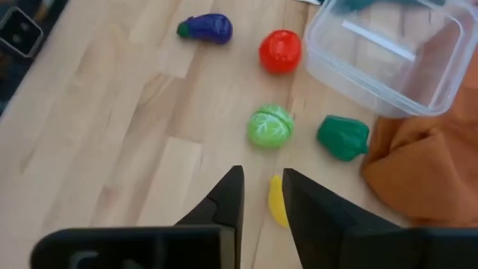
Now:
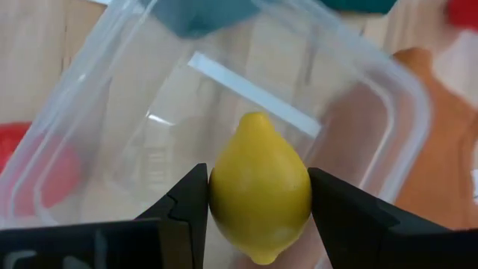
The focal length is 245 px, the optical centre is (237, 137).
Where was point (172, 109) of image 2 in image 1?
[334, 42]
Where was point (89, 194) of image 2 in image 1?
[295, 78]
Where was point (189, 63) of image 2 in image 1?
[341, 24]
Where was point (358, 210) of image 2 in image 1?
on the gripper
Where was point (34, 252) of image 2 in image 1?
on the gripper
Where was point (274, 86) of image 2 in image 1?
[385, 35]
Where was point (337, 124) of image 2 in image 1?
[428, 46]
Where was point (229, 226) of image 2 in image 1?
moved
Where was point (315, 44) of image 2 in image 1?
[404, 17]
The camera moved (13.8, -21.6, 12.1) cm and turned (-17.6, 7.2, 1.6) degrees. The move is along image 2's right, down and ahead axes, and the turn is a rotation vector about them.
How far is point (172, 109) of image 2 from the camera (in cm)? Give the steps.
Same point in image 1: (334, 42)
Lens distortion: small
With the camera's turn undone = (334, 42) rotated by (17.6, -7.2, -1.6) degrees = (310, -56)
Parallax in y = -56 - 109 = -165 px
Pixels from centre = -56 - 137 = -193 px
Depth = (focal length * move down - pixels from centre * move ahead) / parallax = (245 * (-21.6) - (-193) * 12.1) / (-165) = (-5292 - (-2335.3)) / (-165) = -2956.7 / (-165) = 17.9 cm
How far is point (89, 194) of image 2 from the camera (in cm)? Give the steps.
Same point in image 1: (295, 78)
Lens distortion: small
With the camera's turn undone = (295, 78) rotated by (17.6, -7.2, -1.6) degrees = (266, -10)
Parallax in y = -10 - 194 = -204 px
Pixels from centre = -10 - 137 = -147 px
Depth = (focal length * move down - pixels from centre * move ahead) / parallax = (245 * (-21.6) - (-147) * 12.1) / (-204) = (-5292 - (-1778.7)) / (-204) = -3513.3 / (-204) = 17.2 cm
